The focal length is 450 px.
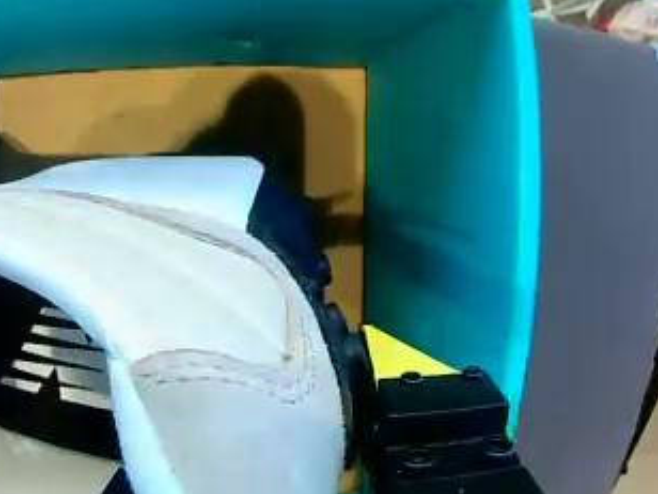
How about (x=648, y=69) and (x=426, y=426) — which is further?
(x=648, y=69)

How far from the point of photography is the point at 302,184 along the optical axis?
0.781 ft

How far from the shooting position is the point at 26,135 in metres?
0.197

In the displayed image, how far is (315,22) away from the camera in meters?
0.148

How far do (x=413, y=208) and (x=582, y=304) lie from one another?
219 mm

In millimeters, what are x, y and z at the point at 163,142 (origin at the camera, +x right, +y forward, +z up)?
(-85, 216, 52)

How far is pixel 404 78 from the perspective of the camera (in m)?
0.184

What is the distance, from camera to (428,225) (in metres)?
0.176

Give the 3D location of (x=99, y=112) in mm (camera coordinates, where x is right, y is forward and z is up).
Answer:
(-120, 204, 66)

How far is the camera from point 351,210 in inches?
9.76

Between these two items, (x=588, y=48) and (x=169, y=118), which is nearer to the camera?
(x=169, y=118)

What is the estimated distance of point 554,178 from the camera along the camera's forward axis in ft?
0.946

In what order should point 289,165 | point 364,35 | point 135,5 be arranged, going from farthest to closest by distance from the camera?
point 289,165, point 364,35, point 135,5

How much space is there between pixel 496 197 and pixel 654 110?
0.313 m

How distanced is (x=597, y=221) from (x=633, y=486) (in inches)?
73.80

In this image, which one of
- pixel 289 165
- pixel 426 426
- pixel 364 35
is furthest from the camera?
pixel 289 165

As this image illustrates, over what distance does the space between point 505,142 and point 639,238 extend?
0.300 meters

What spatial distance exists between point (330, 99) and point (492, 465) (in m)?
0.201

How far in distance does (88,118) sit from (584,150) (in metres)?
0.329

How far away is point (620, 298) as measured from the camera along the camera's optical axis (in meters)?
0.329

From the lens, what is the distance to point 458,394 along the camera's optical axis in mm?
90

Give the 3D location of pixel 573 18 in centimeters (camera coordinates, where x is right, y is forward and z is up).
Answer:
(77.1, 111.2, 67.2)

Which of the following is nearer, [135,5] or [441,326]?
[135,5]
